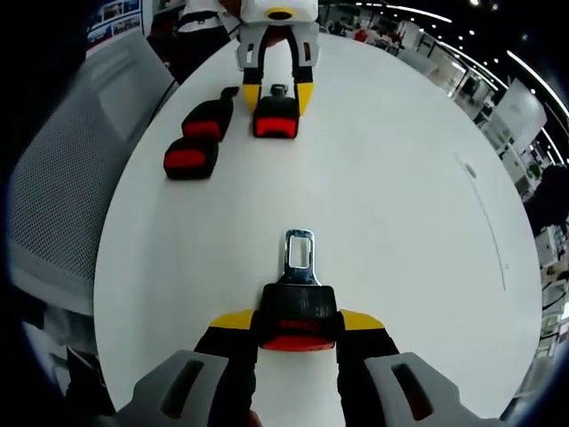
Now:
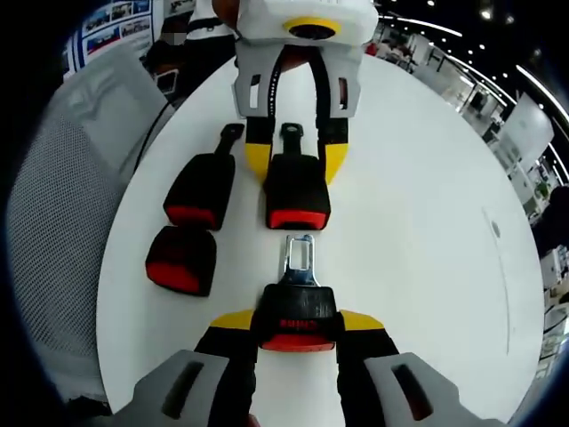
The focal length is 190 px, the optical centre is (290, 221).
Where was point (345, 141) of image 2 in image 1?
[310, 81]
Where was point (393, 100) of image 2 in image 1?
[370, 73]
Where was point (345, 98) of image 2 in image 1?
[308, 54]
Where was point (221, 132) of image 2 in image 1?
[221, 92]
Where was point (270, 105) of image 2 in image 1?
[259, 61]
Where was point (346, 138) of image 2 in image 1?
[311, 79]
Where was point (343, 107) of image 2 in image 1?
[307, 59]
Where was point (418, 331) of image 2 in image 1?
[393, 223]
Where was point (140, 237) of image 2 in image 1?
[156, 158]
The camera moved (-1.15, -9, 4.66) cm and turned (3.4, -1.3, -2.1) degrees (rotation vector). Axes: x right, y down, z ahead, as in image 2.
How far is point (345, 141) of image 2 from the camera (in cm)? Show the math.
In image 1: (310, 81)
Lens distortion: too large to triangulate
Estimated depth ≈ 15.3 cm
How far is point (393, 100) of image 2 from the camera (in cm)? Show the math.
In image 1: (370, 73)
Lens distortion: too large to triangulate
Estimated depth ≈ 39.3 cm
